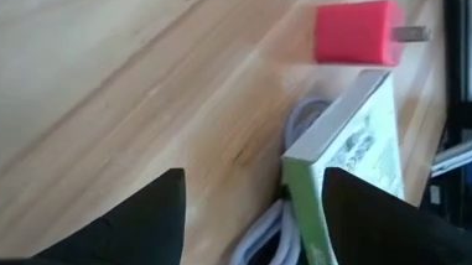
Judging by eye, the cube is 8.0 inches from the camera.
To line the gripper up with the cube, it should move 2.3 inches right and 1.1 inches up.
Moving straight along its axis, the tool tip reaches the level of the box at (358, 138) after 2.7 inches.
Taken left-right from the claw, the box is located 2.0 inches right.
